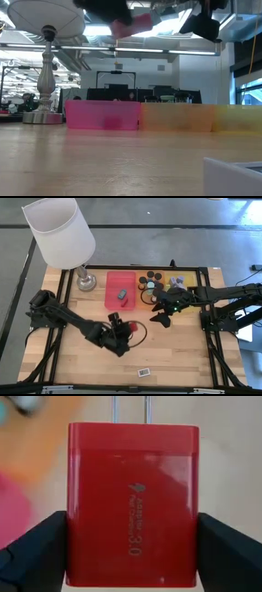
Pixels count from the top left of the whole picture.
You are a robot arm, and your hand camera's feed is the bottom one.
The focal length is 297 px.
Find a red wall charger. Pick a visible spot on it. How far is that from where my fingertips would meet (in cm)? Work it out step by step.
Where the fingertips would meet: at (128, 525), depth ≈ 11.0 cm
Red wall charger: at (132, 503), depth ≈ 9.8 cm
Ahead = object depth - fingertip depth = 9.8 - 11.0 = -1.2 cm
Right of the fingertips ≈ 0.0 cm
Down from the fingertips ≈ -0.9 cm
Straight-line distance = √(ahead² + right² + down²) = √((-1.2)² + 0.0² + (-0.9)²) = 1.5 cm
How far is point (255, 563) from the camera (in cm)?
6.8
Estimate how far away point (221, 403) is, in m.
0.320
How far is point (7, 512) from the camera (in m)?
0.336
